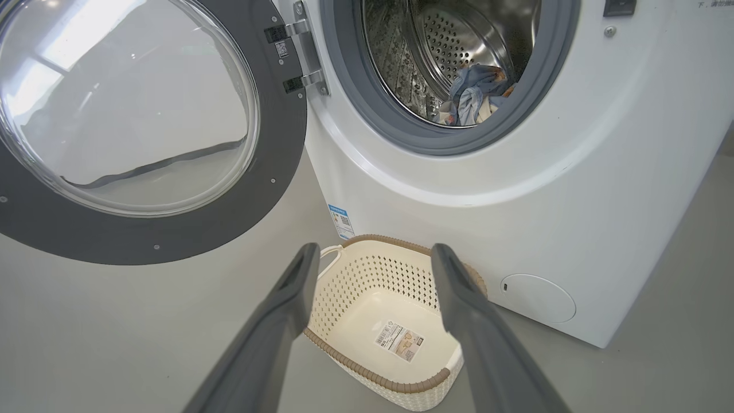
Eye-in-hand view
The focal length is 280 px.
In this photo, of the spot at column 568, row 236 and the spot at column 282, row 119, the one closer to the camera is the spot at column 568, row 236.
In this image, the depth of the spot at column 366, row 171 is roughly 51 cm.
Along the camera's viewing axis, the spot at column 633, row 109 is 23 cm out.
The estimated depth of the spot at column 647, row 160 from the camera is 24 cm.
